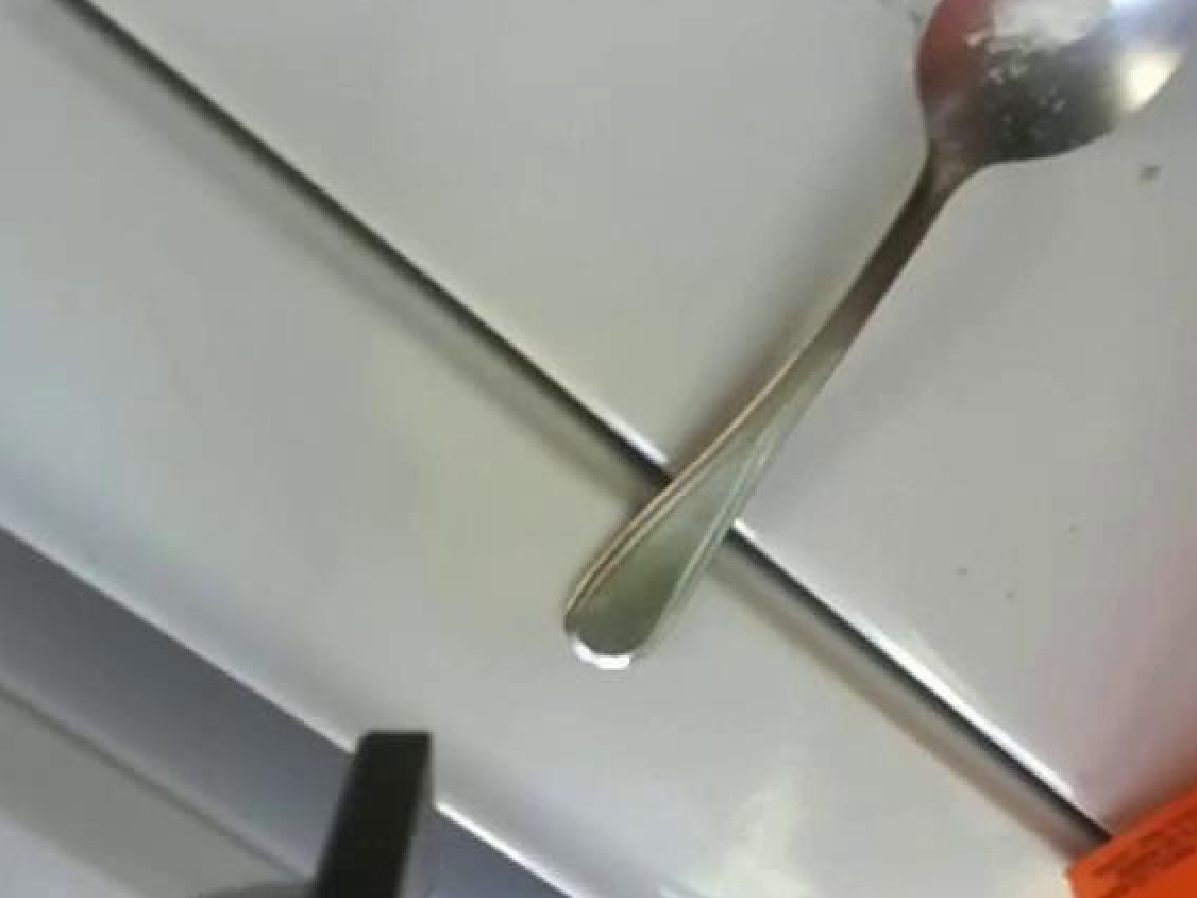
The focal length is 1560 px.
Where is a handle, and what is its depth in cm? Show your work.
Position in the image: (641, 575)
Opposite edges: (581, 652), (928, 227)
Apparent span = √((928 − 581)² + (652 − 227)²) = 549 px
True span ≈ 10.1 cm
Distance from the camera = focal length × true span / apparent span = 1560 × 10.1 / 549 = 28.7 cm
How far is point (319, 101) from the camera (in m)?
0.245
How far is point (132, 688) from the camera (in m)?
0.379
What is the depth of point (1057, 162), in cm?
24.4
